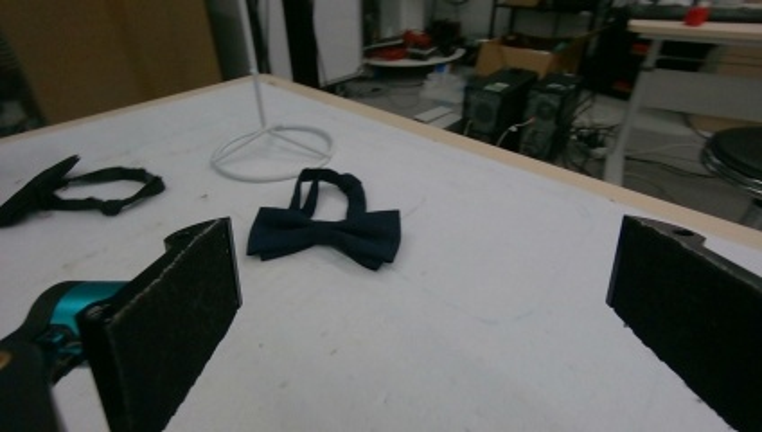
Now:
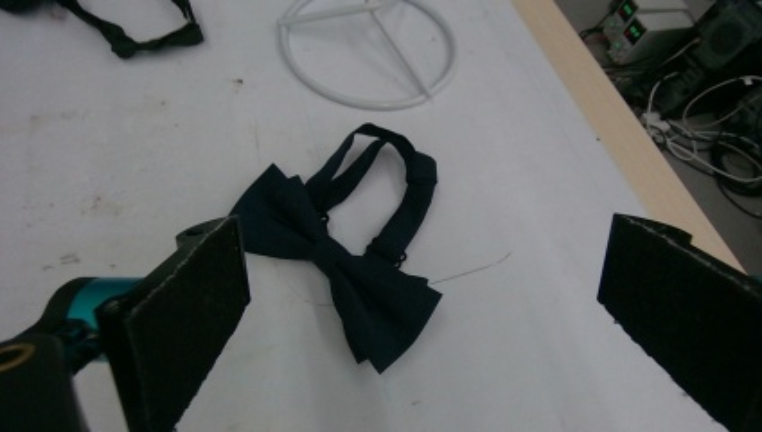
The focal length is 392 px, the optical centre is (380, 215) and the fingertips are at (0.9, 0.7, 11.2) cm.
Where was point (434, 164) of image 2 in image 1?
[353, 176]
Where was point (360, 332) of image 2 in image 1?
[370, 252]
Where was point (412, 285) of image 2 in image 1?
[384, 216]
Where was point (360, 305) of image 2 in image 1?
[361, 240]
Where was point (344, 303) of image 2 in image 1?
[350, 244]
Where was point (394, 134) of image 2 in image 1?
[322, 170]
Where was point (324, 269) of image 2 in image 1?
[326, 240]
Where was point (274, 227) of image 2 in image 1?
[278, 235]
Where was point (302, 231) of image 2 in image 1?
[301, 225]
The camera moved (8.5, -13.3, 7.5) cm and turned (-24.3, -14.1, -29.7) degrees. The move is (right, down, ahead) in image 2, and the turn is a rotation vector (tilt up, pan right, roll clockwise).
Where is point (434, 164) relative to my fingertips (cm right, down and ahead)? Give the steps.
In image 1: (353, 176)
Lens distortion: small
With the camera's turn undone = (353, 176) rotated by (24.3, 14.1, 29.7) degrees = (526, 11)
Shift in y = 11 - 164 = -153 px
Pixels from centre = 11 - 215 = -204 px
Depth = (focal length * move down - pixels from centre * move ahead) / shift = (392 * (-13.3) - (-204) * 7.5) / (-153) = (-5213.6 - (-1530)) / (-153) = -3683.6 / (-153) = 24.1 cm
Right of the camera = (x - centre x) * depth / focal length = (434 - 380) * 24.1 / 392 = 3.3 cm
Down from the camera = (y - centre y) * depth / focal length = (164 - 215) * 24.1 / 392 = -3.1 cm
From the fingertips = (right, down, depth) - fingertips = (3.3, -3.1, 24.1) - (0.9, 0.7, 11.2) = (2.4, -3.8, 12.9) cm
Between the fingers? no
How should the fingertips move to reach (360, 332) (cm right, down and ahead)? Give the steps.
In image 1: (370, 252)
Lens distortion: small
With the camera's turn undone = (370, 252) rotated by (24.3, 14.1, 29.7) degrees = (494, 102)
Shift in y = 102 - 332 = -230 px
Pixels from centre = 102 - 215 = -113 px
Depth = (focal length * move down - pixels from centre * move ahead) / shift = (392 * (-13.3) - (-113) * 7.5) / (-230) = (-5213.6 - (-847.5)) / (-230) = -4366.1 / (-230) = 19.0 cm
Right of the camera = (x - centre x) * depth / focal length = (360 - 380) * 19.0 / 392 = -1.0 cm
Down from the camera = (y - centre y) * depth / focal length = (332 - 215) * 19.0 / 392 = 5.7 cm
From the fingertips = (right, down, depth) - fingertips = (-1.0, 5.7, 19.0) - (0.9, 0.7, 11.2) = (-1.9, 5.0, 7.8) cm
Between the fingers? no
